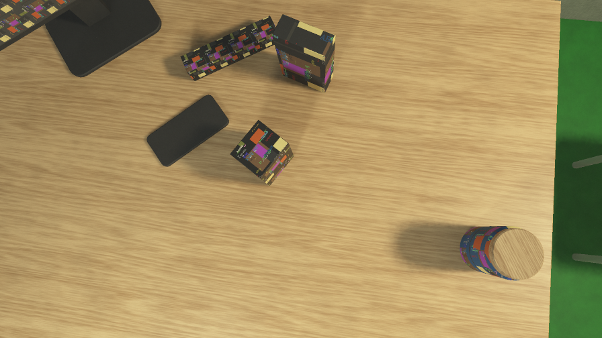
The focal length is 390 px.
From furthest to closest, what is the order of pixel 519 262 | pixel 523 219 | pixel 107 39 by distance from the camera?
pixel 107 39 > pixel 523 219 > pixel 519 262

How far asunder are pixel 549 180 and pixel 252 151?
1.838 ft

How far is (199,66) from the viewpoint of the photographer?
762mm

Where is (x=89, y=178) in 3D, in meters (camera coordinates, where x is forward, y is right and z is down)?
(0.787, -0.430, 0.020)

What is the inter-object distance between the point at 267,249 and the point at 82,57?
56.3 cm

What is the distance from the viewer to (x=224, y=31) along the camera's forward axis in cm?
81.9

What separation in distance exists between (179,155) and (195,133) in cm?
5.5

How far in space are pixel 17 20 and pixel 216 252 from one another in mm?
564

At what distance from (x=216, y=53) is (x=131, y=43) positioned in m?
0.201

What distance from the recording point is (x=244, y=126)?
0.785m

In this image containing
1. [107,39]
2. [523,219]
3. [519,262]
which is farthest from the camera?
[107,39]

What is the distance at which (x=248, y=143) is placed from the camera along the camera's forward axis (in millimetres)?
655

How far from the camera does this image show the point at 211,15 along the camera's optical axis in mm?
826

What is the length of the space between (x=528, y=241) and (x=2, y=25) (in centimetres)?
96.9

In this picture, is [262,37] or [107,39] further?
[107,39]

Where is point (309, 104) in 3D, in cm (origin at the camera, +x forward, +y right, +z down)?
(78.3, 1.7, -13.1)

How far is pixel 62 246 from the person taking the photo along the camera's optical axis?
2.523 feet

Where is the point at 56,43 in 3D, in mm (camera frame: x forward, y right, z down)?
(827, -522, -268)

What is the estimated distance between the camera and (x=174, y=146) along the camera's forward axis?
77.8 cm

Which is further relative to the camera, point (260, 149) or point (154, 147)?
point (154, 147)

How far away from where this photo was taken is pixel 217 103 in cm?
78.8

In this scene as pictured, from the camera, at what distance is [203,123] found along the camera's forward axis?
782 millimetres
